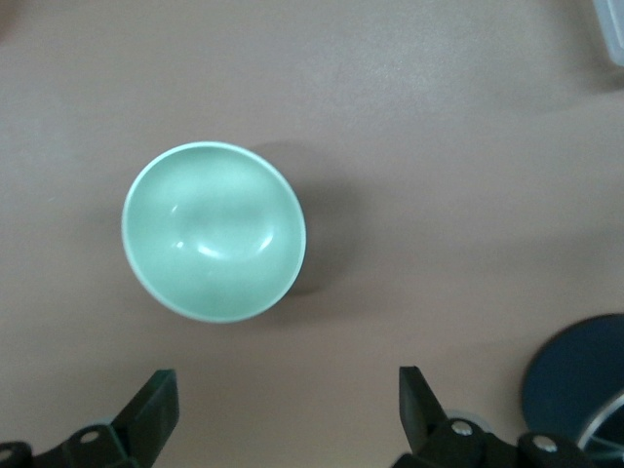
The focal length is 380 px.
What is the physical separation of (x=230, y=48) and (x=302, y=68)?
5.8 cm

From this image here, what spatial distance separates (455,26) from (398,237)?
0.167 meters

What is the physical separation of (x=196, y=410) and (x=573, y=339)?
356mm

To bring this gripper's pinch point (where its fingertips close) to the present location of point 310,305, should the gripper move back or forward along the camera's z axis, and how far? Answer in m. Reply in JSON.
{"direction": "forward", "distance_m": 0.180}

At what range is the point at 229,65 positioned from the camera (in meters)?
0.294

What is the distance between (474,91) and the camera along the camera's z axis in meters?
0.290

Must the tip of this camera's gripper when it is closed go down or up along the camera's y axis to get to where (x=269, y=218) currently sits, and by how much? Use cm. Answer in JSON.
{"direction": "up", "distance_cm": 7.4}

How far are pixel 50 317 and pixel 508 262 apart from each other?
42.6 centimetres

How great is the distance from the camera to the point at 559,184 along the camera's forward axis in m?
0.305

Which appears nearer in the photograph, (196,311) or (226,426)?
(196,311)

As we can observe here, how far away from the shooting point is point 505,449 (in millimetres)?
102

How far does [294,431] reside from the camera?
37.9 cm

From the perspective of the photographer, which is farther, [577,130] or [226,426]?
[226,426]

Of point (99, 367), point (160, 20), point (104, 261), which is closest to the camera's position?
point (160, 20)

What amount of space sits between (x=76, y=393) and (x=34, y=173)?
0.222m

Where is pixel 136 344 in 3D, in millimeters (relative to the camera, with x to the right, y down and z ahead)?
(-171, 105, 362)

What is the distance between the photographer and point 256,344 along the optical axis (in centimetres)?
35.6

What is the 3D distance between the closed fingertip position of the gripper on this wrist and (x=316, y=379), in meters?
0.214

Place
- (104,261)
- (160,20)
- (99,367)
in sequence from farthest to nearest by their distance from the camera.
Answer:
(99,367), (104,261), (160,20)

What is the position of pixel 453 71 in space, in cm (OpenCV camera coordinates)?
(10.7, -12.6, 28.8)

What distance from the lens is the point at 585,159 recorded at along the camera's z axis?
299 mm

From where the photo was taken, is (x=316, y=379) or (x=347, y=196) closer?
(x=347, y=196)

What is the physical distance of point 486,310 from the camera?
13.23 inches

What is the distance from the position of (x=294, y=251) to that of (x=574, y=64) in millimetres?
256

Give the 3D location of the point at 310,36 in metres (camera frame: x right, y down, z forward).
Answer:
(-0.003, -0.152, 0.286)

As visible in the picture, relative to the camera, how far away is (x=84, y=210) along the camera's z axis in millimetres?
329

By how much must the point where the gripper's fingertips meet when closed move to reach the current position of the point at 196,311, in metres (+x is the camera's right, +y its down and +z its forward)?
(-0.085, 0.002, 0.143)
